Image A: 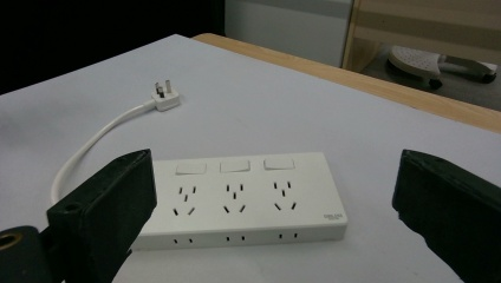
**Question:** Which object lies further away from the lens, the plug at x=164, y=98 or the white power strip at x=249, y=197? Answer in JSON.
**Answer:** {"answer": "plug"}

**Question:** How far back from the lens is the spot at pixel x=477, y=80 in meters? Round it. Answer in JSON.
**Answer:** {"answer_m": 1.55}

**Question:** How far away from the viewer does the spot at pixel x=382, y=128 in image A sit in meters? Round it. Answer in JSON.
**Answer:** {"answer_m": 0.33}

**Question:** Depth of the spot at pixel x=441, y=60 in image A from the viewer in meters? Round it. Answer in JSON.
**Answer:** {"answer_m": 1.66}

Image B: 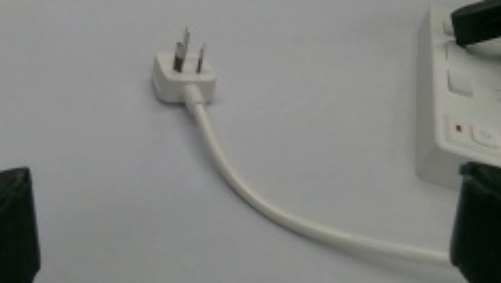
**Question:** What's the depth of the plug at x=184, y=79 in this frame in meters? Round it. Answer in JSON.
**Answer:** {"answer_m": 0.27}

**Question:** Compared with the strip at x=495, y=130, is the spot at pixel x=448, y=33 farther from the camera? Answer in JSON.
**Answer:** {"answer": true}

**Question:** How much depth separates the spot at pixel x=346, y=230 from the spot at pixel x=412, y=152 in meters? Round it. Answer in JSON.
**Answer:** {"answer_m": 0.06}

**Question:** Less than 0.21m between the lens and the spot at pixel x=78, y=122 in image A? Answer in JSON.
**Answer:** {"answer": false}

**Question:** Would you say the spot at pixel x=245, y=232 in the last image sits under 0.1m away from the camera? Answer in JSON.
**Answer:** {"answer": false}

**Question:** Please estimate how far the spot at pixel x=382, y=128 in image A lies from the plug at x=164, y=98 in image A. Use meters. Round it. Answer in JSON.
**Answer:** {"answer_m": 0.30}

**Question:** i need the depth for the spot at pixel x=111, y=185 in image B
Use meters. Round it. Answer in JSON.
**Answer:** {"answer_m": 0.22}

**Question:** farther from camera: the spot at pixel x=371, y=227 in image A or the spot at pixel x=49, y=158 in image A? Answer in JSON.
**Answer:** {"answer": "spot at pixel x=49, y=158 in image A"}

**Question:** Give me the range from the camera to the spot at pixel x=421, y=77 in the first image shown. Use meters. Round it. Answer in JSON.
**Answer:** {"answer_m": 1.60}

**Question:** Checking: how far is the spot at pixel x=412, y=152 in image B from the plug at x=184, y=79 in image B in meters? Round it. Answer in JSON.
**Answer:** {"answer_m": 0.14}

